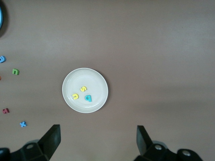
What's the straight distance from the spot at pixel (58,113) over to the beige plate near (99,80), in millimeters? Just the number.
253
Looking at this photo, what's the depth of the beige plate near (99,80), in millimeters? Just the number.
558
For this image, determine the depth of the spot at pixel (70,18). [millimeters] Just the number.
534
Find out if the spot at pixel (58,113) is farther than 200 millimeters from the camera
Yes.
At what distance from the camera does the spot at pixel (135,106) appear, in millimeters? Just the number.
576
